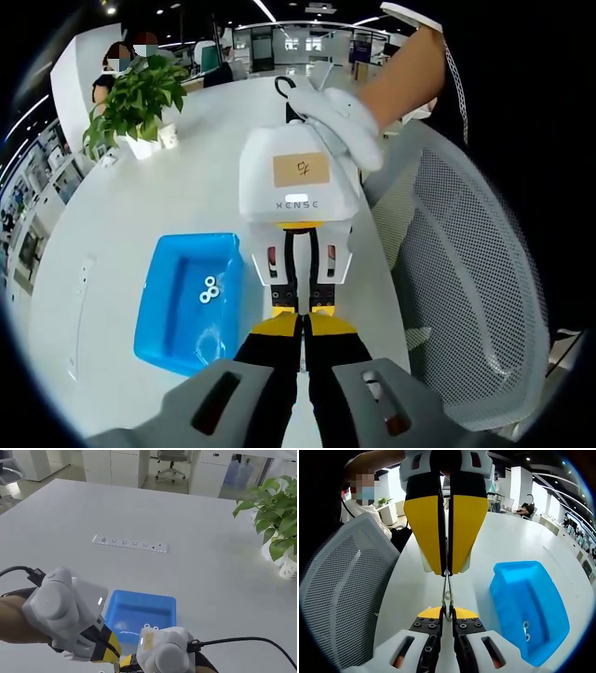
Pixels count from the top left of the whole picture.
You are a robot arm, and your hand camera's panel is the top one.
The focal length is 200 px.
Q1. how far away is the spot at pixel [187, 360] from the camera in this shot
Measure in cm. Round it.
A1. 16 centimeters

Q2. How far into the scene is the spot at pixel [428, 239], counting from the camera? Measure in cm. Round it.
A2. 25 centimeters

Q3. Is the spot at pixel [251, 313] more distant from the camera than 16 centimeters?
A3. yes

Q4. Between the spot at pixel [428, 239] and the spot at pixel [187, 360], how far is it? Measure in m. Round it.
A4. 0.36 meters

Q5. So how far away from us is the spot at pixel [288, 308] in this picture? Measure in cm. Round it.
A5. 16 centimeters

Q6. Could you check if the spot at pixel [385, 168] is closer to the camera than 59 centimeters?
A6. yes

